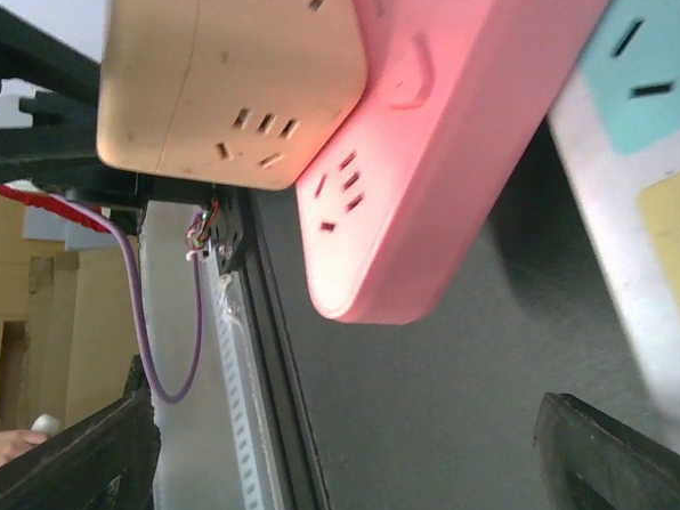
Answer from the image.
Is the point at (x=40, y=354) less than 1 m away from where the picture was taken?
No

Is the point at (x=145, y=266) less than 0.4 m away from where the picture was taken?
No

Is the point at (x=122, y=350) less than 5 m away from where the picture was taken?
Yes

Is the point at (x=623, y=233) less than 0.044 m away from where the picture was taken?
No

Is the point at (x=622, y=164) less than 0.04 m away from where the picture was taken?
No

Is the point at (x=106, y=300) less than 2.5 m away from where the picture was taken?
No

